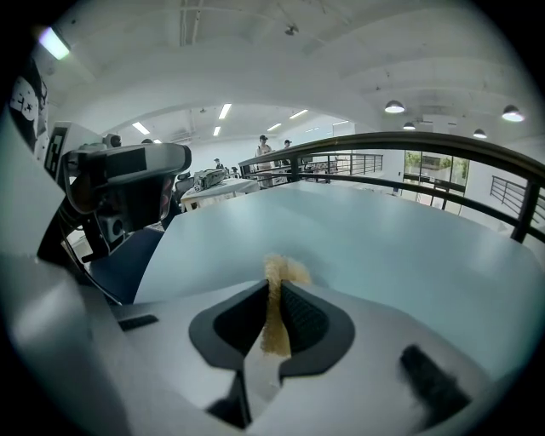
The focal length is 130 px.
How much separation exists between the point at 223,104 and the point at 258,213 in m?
2.618

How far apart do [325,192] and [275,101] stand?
287.8cm

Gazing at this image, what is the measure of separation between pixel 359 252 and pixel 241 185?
1392 millimetres

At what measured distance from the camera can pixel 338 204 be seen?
41.6cm

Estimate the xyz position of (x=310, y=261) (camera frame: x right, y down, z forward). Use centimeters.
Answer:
(6.1, 7.6, 20.8)

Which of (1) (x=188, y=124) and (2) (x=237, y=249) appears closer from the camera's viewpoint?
(2) (x=237, y=249)

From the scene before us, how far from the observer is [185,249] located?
0.285 meters

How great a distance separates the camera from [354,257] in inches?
7.61

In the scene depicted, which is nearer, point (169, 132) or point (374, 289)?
point (374, 289)

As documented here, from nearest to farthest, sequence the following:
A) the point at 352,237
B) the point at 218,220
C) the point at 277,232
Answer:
the point at 352,237, the point at 277,232, the point at 218,220

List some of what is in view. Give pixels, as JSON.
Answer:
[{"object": "sponge", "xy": [283, 271]}]

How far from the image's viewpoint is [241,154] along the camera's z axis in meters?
5.760

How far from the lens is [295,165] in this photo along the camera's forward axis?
1.050 metres

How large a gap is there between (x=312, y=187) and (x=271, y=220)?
1.335 feet

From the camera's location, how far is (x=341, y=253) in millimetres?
210

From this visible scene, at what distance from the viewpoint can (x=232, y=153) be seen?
5.648 meters

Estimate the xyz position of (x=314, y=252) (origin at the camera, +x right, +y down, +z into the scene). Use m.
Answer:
(0.073, 0.066, 0.225)

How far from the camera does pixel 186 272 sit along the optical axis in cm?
21.0
